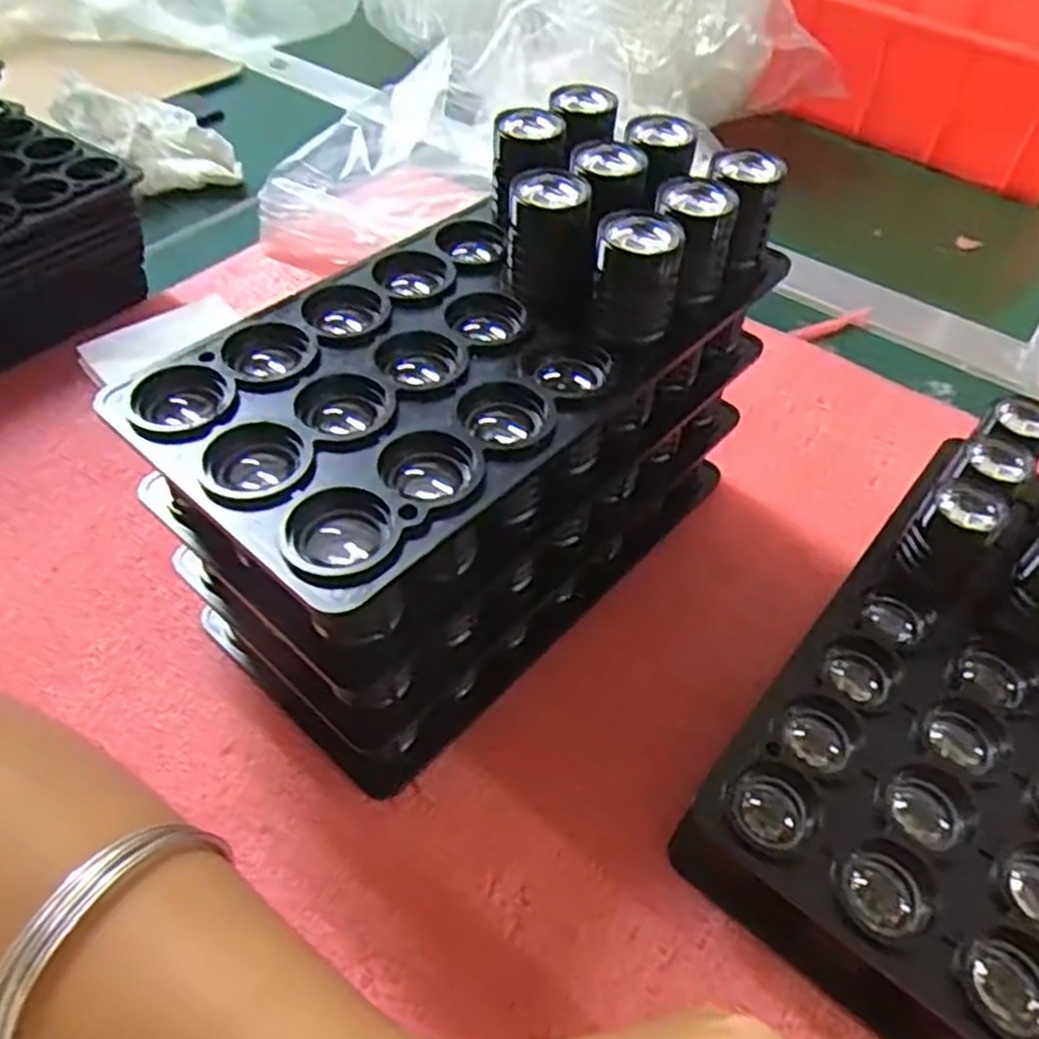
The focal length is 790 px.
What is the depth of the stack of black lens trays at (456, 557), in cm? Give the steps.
Edge pixels: (289, 715), (778, 252)
Real span ≈ 23.1 cm
Span in the image = √((778 − 289)² + (715 − 252)²) = 673 px
Depth = focal length × real span ÷ span in the image = 790 × 23.1 ÷ 673 = 27.1 cm
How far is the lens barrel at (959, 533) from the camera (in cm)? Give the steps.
Edge pixels: (980, 486), (918, 579)
Real span ≈ 3.6 cm
Span in the image = √((980 − 918)² + (579 − 486)²) = 112 px
Depth = focal length × real span ÷ span in the image = 790 × 3.6 ÷ 112 = 25.4 cm
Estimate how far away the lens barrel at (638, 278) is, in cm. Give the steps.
Edge pixels: (644, 212), (630, 346)
Real span ≈ 3.7 cm
Span in the image = √((644 − 630)² + (346 − 212)²) = 135 px
Depth = focal length × real span ÷ span in the image = 790 × 3.7 ÷ 135 = 21.7 cm
